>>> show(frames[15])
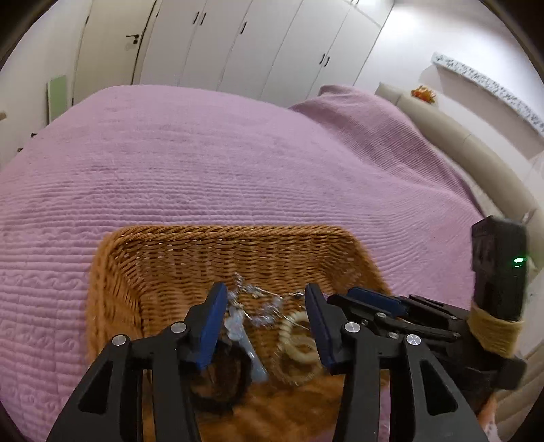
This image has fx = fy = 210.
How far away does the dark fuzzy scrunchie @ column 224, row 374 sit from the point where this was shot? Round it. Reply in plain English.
The estimated depth of the dark fuzzy scrunchie @ column 224, row 374 from the camera is 0.13 m.
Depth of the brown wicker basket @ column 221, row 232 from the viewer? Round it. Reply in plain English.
The distance from the camera to the brown wicker basket @ column 221, row 232 is 0.19 m.
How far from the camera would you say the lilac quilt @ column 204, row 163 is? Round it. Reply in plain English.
In this image, the depth of the lilac quilt @ column 204, row 163 is roughly 0.38 m.
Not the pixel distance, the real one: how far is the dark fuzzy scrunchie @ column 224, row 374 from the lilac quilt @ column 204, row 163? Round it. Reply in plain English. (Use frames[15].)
The direct distance between the dark fuzzy scrunchie @ column 224, row 374 and the lilac quilt @ column 204, row 163 works out to 0.35 m.
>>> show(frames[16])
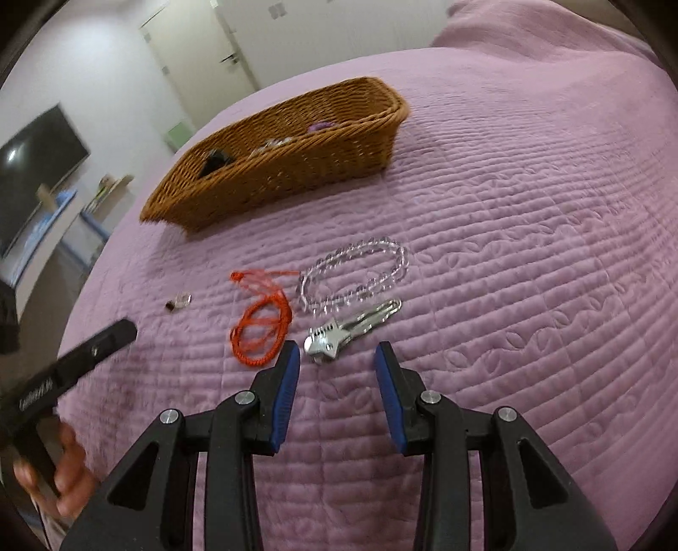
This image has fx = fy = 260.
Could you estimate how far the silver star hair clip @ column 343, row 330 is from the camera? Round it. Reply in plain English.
The silver star hair clip @ column 343, row 330 sits 0.13 m from the camera.
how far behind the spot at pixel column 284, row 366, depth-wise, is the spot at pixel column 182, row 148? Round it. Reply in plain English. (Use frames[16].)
Relative to the camera, the spot at pixel column 182, row 148 is deeper than the spot at pixel column 284, row 366 by 0.64 m.
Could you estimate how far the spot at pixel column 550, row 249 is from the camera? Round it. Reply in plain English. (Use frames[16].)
The range from the camera to the spot at pixel column 550, row 249 is 0.12 m.
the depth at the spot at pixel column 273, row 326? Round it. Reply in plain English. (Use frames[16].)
In camera coordinates, the spot at pixel column 273, row 326 has a depth of 0.15 m.
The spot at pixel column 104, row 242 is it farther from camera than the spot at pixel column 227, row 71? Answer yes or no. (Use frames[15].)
no
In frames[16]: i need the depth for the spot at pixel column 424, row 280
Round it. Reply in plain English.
The spot at pixel column 424, row 280 is at a depth of 0.14 m.
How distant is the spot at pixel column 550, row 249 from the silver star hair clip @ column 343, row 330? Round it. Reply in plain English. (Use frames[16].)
Between the silver star hair clip @ column 343, row 330 and the spot at pixel column 550, row 249, the distance is 0.14 m.
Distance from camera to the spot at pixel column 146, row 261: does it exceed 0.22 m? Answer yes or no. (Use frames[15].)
no
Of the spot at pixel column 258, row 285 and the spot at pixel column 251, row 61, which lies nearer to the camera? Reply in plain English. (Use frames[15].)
Weighing the spot at pixel column 258, row 285 against the spot at pixel column 251, row 61 for camera distance, the nearer is the spot at pixel column 258, row 285.
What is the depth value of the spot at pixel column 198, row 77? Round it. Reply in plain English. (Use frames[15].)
The scene depth at the spot at pixel column 198, row 77 is 1.36 m.
